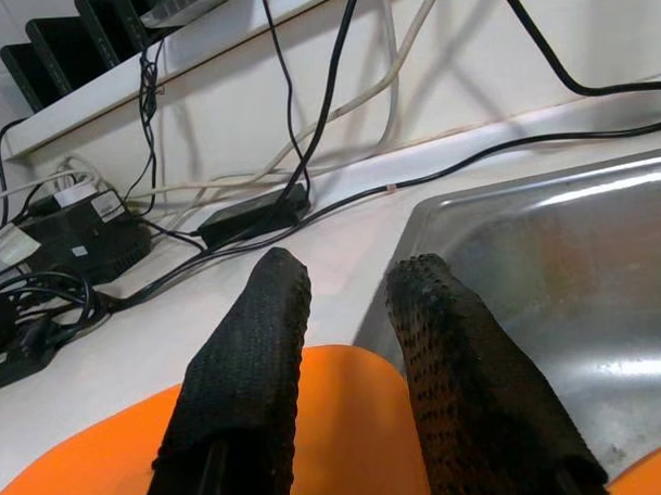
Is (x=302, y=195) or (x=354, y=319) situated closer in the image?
(x=354, y=319)

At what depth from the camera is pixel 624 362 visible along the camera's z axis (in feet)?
1.135

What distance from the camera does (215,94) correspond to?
1.616ft

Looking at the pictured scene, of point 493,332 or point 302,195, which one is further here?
point 302,195

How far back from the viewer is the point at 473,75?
397 mm

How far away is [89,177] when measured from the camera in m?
0.620

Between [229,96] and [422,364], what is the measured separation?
18.46 inches

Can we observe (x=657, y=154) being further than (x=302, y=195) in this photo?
No

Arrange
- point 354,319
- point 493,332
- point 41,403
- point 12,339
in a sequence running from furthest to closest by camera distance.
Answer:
point 12,339, point 41,403, point 354,319, point 493,332

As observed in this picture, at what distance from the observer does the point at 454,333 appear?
2.80 inches

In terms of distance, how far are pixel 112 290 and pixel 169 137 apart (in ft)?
0.677

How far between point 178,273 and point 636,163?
42.0 cm

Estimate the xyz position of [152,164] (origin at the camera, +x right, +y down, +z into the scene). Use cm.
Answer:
(-24.1, -11.3, 57.5)

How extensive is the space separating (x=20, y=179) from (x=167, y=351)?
527 millimetres

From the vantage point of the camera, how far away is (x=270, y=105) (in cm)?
47.4

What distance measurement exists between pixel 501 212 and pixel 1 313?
0.463m

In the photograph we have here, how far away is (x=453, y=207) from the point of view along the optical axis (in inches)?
14.16

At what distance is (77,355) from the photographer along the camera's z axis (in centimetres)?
39.8

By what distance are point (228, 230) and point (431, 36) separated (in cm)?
29.5

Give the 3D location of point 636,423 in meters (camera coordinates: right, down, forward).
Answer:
(0.225, 0.130, 0.322)

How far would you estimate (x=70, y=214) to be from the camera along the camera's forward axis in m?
0.528

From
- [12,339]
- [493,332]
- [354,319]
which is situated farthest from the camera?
[12,339]

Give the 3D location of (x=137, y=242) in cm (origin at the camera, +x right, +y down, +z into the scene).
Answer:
(-26.8, -0.7, 59.1)
